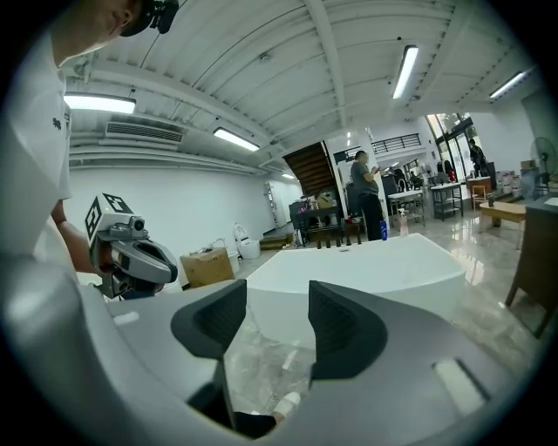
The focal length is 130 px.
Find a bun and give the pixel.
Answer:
Not in this picture
